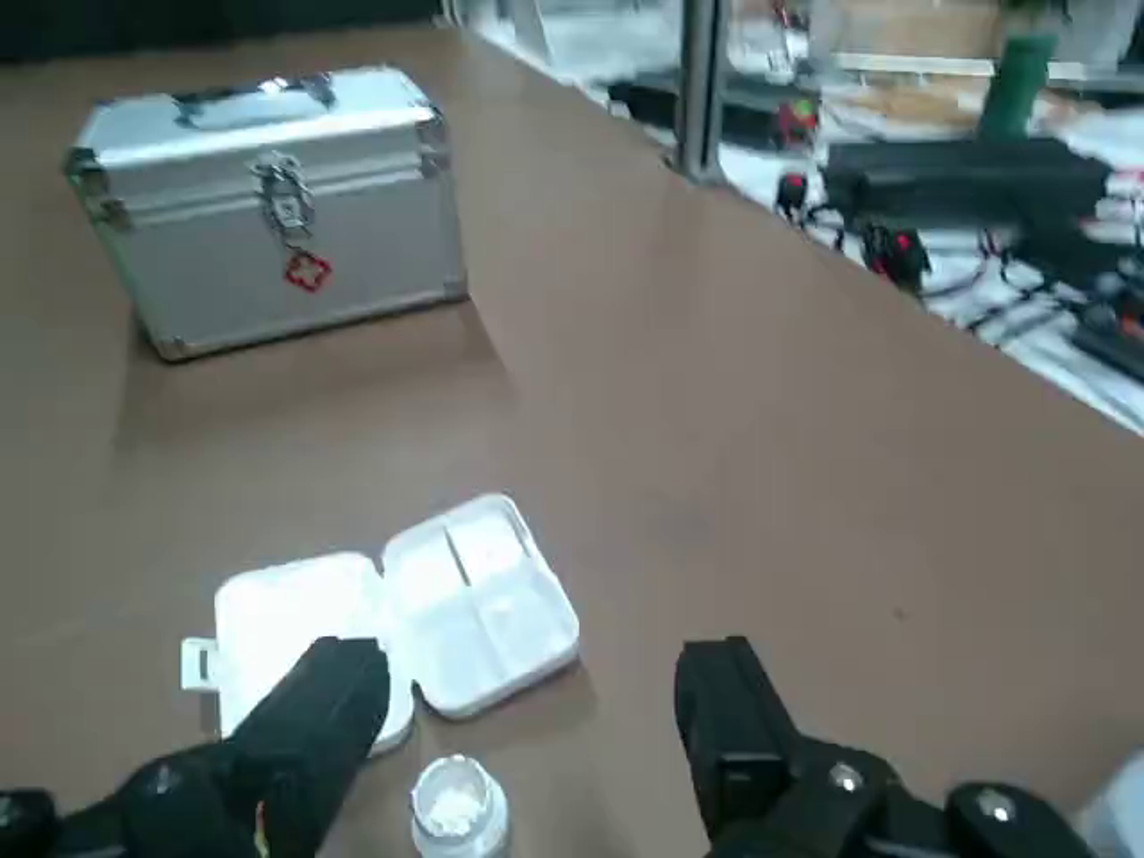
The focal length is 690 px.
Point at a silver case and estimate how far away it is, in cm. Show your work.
Location: (161, 170)
Endpoints: (102, 240), (450, 163)
Size in the image = sqrt((450 - 102)**2 + (240 - 163)**2) = 356 px
Actual size ~ 24.3 cm
Depth = focal length * actual size / size in the image = 690 * 24.3 / 356 = 47.1 cm
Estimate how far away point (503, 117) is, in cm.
102.9
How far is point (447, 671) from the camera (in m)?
0.305
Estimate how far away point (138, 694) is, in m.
0.319
